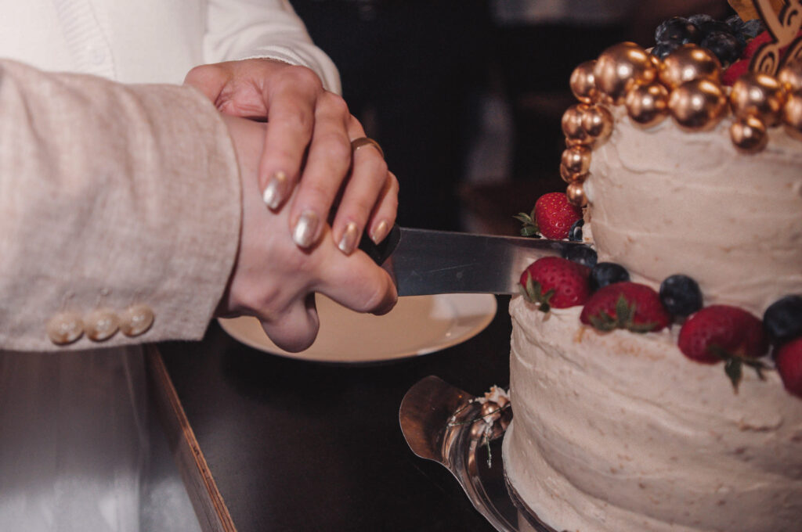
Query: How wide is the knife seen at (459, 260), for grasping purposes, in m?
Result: Approximately 0.035m.
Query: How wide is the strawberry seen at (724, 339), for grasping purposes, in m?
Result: Approximately 0.029m.
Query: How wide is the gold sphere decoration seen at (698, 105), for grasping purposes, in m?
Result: Approximately 0.028m.
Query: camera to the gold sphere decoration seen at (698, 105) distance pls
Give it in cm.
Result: That's 49.4cm.
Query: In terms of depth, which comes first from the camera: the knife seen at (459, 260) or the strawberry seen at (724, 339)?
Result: Should be the strawberry.
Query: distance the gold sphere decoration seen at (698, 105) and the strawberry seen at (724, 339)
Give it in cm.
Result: 11.5cm or so.
